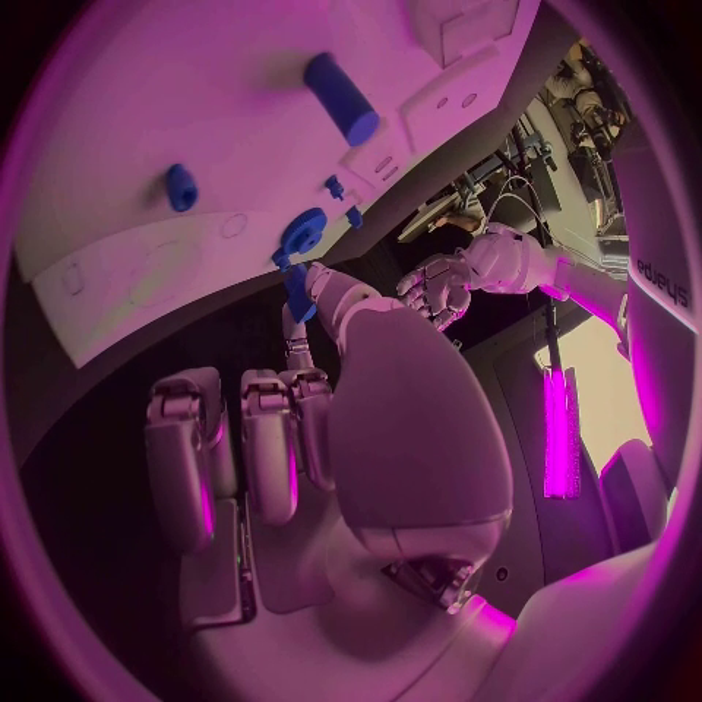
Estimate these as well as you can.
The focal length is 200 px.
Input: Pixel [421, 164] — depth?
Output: ~25.6 cm.
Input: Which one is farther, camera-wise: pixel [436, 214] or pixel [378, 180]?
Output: Pixel [436, 214].
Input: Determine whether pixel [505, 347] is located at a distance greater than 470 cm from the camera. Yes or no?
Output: No.
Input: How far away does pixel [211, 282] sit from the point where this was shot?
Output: ~17.1 cm.
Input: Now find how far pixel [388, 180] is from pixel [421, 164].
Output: ~8.7 cm.
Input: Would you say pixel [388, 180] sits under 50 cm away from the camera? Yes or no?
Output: Yes.
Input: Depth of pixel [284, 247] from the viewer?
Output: ~21.2 cm.
